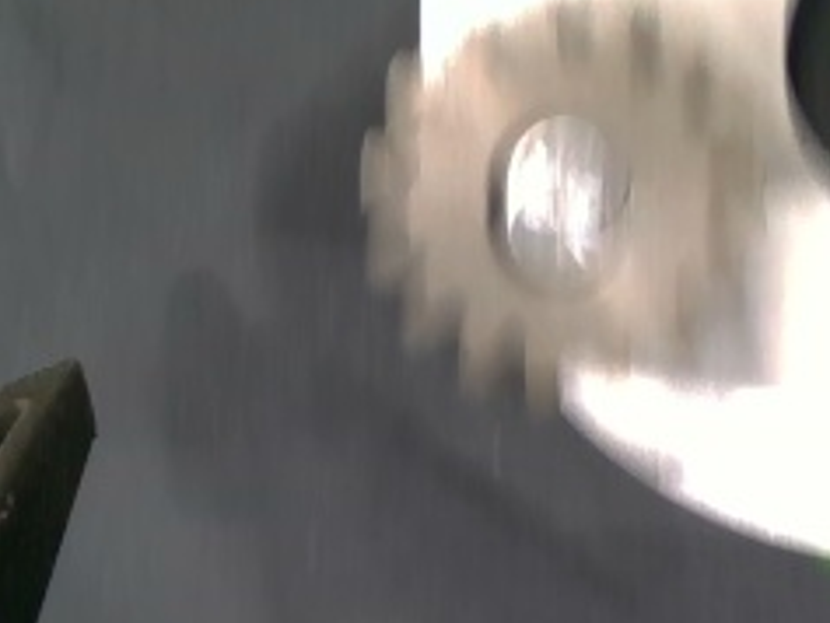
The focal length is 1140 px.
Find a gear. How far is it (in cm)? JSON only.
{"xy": [558, 166], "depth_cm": 14.0}
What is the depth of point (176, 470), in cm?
17.5
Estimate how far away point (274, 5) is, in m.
0.143
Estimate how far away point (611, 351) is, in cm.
14.9
